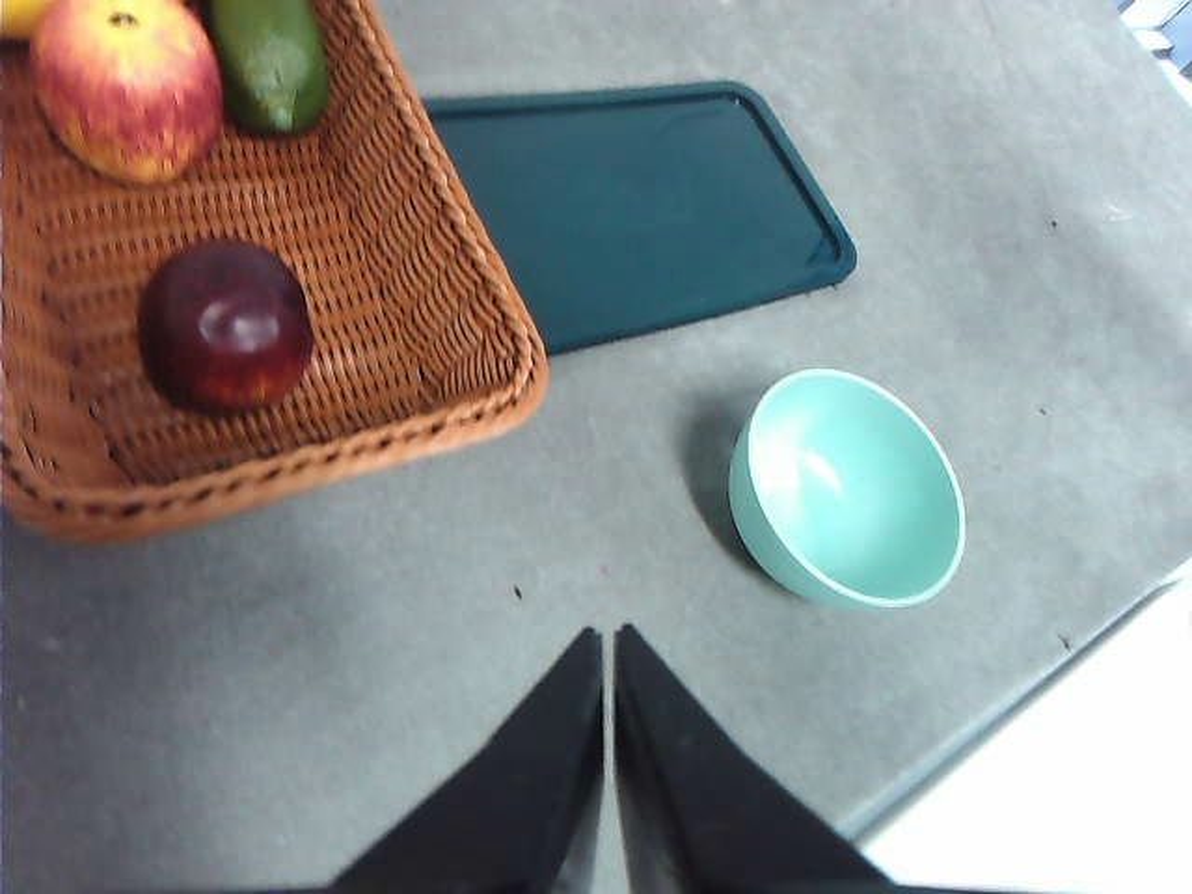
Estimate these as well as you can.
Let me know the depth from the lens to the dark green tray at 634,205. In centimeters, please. Approximately 50.2 centimeters.
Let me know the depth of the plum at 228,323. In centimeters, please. Approximately 30.4 centimeters.
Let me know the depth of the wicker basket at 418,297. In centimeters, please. Approximately 38.7 centimeters.
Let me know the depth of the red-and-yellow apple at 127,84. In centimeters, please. Approximately 32.6 centimeters.
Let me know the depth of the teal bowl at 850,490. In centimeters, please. Approximately 46.0 centimeters.
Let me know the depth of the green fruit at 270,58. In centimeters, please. Approximately 37.4 centimeters.
